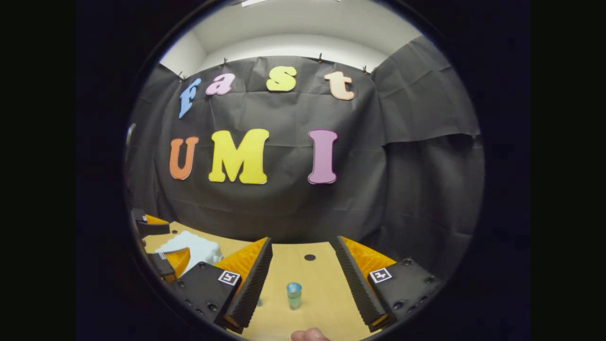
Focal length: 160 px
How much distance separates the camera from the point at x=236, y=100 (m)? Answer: 0.746 metres
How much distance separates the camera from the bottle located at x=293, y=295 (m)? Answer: 0.299 metres
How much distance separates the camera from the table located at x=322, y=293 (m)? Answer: 0.419 metres
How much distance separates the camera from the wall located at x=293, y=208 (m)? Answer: 0.853 metres
